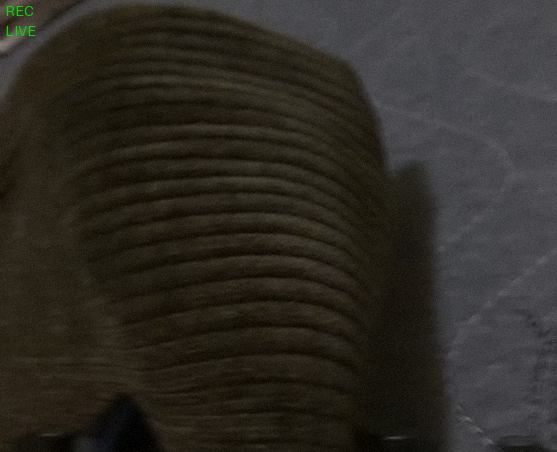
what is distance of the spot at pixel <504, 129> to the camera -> 25.0 cm
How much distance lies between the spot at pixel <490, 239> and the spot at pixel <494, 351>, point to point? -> 5.2 cm
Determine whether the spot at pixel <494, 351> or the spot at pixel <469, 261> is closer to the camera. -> the spot at pixel <494, 351>
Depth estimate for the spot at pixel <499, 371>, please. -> 18.4 cm
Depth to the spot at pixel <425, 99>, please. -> 29.4 cm
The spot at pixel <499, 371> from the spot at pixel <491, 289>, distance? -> 3.6 cm
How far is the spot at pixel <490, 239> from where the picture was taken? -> 22.1 cm
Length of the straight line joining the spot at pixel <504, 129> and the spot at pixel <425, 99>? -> 5.7 cm
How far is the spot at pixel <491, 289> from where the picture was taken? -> 20.7 cm
